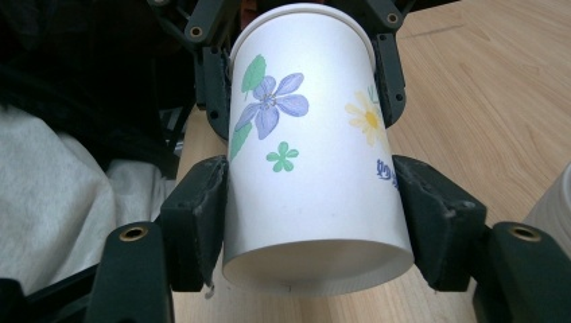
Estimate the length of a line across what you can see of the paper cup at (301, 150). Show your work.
True size ≈ 4.6 cm
Endpoints: (229, 150), (388, 150)
Size in pixels = 388 − 229 = 159 px
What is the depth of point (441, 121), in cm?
29.7
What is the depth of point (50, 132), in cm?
26.3
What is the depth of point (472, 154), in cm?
26.3
